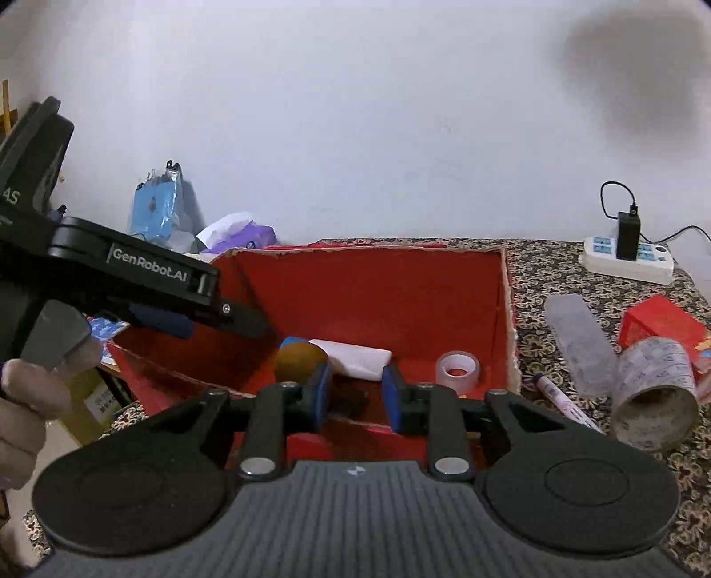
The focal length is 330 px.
Give the depth of the pen relative to the camera. Measure in m.
Answer:
0.24
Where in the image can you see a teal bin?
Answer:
Not in the image
Estimate the distance from the camera to the box at pixel (x=369, y=254). Measure in m.
Answer:
0.30
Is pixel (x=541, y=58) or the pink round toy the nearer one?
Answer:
Can't see any pink round toy
Point to the power strip.
Answer:
(x=624, y=270)
Need the farther of the translucent case and pixel (x=439, y=76) from the camera.
Answer:
pixel (x=439, y=76)
